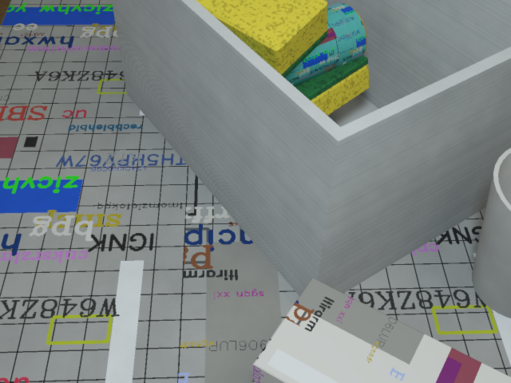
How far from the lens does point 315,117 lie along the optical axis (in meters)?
0.36

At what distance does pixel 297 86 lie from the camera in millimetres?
530

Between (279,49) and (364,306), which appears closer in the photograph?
(364,306)

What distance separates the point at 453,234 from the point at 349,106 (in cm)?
17.1

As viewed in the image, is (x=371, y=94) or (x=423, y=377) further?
(x=371, y=94)

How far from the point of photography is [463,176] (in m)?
0.47

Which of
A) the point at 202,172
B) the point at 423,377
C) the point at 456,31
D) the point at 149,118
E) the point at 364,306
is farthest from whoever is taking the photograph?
the point at 149,118

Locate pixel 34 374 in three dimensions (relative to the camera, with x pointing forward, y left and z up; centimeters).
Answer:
(43.5, 14.9, -12.4)

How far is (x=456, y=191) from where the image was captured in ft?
1.59

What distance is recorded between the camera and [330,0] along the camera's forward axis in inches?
24.31

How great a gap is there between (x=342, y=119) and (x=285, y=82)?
24.2 centimetres

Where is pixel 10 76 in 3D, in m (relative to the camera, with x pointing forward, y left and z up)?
(0.655, 0.249, 0.117)

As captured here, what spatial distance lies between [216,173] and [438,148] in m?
0.18

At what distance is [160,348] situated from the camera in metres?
0.45

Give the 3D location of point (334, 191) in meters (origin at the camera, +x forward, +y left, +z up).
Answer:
(0.379, -0.047, 0.000)

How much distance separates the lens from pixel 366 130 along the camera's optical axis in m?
0.36

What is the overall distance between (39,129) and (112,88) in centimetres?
8.5

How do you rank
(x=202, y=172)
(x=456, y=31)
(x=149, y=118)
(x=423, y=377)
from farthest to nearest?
(x=149, y=118) → (x=202, y=172) → (x=456, y=31) → (x=423, y=377)

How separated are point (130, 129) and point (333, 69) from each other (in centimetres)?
19.8

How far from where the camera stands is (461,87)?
0.39m

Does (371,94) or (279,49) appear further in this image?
(371,94)

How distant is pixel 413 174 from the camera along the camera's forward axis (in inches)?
16.74

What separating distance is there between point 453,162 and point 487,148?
0.123ft
